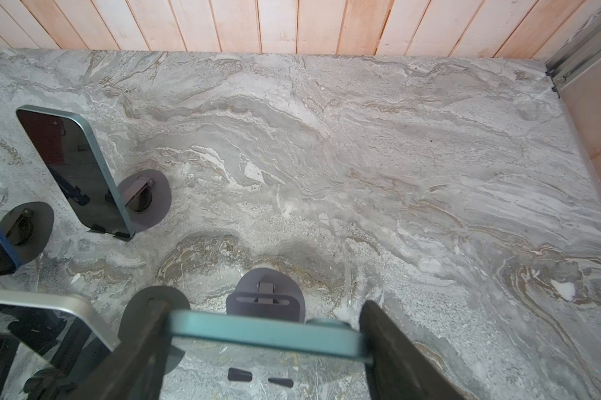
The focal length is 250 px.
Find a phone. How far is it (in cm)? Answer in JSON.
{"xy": [61, 134], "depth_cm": 21.9}
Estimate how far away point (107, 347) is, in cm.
16.4
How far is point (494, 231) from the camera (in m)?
0.292
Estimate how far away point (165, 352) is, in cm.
8.8
